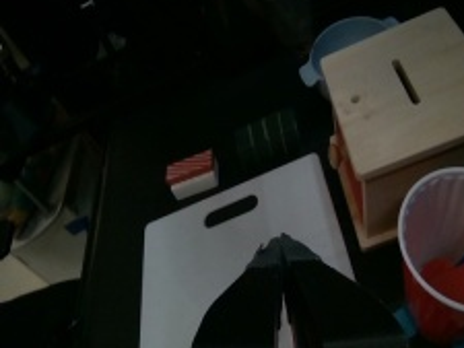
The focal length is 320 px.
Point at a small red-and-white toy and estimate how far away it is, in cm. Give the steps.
Location: (190, 171)
Endpoints: (169, 184), (215, 167)
Span in the image = sqrt((215 - 169)**2 + (184 - 167)**2) = 49 px
Physical span ~ 7.3 cm
Depth = focal length * physical span / span in the image = 320 * 7.3 / 49 = 47.7 cm
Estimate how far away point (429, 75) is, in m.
0.325
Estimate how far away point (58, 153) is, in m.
1.313
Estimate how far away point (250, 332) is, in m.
0.077
